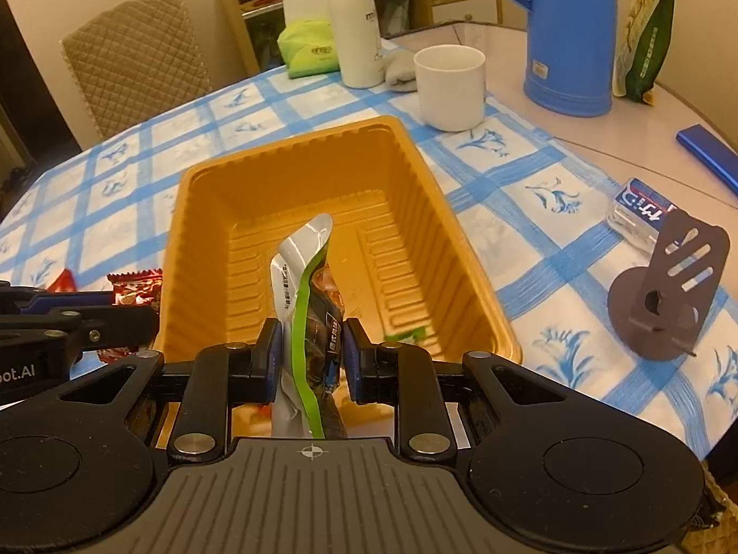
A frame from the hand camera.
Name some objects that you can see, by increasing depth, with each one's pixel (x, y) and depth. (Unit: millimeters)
1. small clear plastic box: [638, 212], 258 mm
2. orange plastic tray: [401, 261], 326 mm
3. white mug: [451, 79], 387 mm
4. green snack bag: [307, 47], 614 mm

